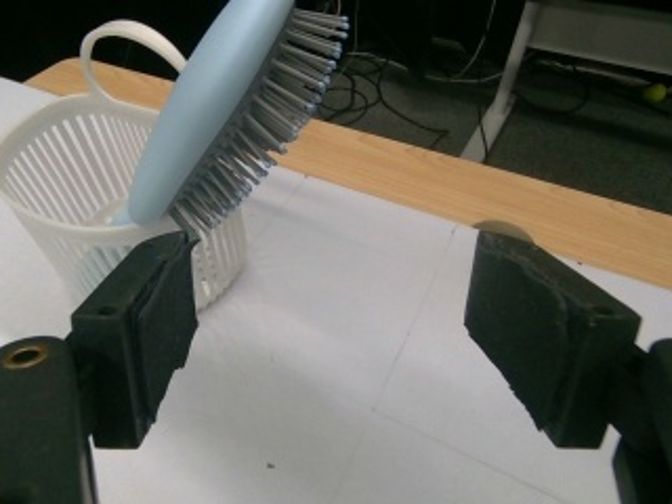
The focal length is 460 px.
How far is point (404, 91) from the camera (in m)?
1.648
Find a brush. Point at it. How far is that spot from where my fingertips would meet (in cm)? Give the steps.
Where the fingertips would meet: pixel (331, 278), depth ≈ 11.2 cm
Brush: pixel (250, 87), depth ≈ 13.4 cm
Forward = object depth - fingertip depth = 13.4 - 11.2 = 2.2 cm
Right of the fingertips ≈ -2.2 cm
Down from the fingertips ≈ -5.5 cm
Total distance = √(forward² + right² + down²) = √(2.2² + (-2.2)² + (-5.5)²) = 6.3 cm
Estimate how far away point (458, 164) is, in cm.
39.2
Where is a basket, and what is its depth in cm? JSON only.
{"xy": [66, 158], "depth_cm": 29.6}
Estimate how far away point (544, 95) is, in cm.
161.9
